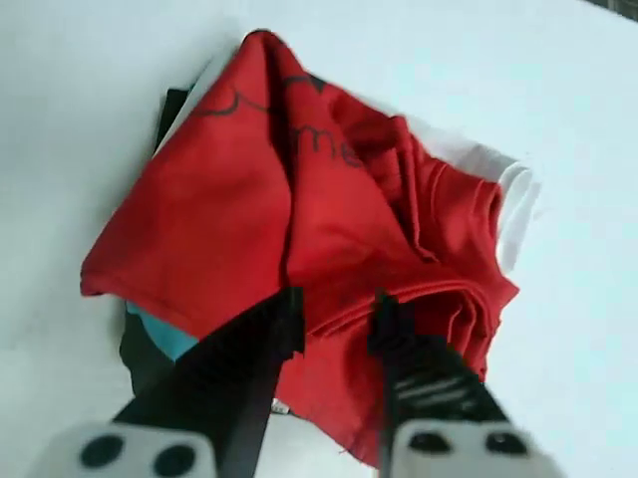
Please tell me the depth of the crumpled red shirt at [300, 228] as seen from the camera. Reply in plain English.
It's roughly 7.1 inches from the lens.
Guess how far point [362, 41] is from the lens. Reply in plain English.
It's about 10.4 inches away.
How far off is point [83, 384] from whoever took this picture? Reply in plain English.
Its depth is about 8.4 inches.
